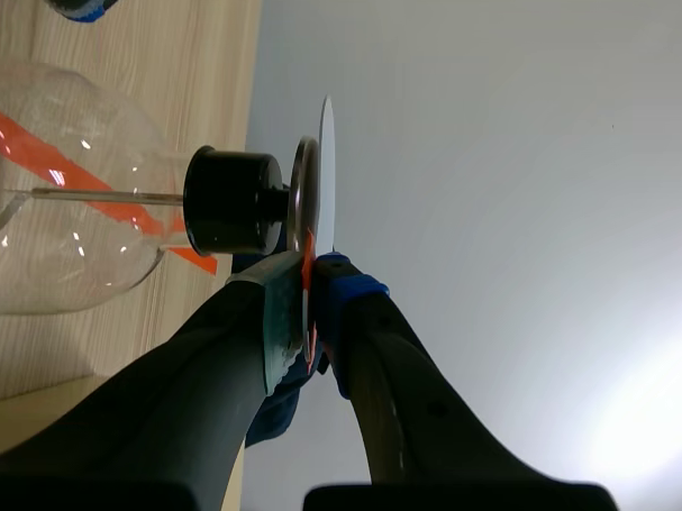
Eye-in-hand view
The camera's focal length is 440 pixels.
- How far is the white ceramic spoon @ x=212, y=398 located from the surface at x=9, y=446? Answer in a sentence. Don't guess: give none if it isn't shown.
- none
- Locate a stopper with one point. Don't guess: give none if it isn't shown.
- x=233, y=200
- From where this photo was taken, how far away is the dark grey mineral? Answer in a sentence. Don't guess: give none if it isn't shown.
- none
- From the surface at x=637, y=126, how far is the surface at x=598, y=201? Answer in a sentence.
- The distance separating the surface at x=637, y=126 and the surface at x=598, y=201 is roughly 178 millimetres.
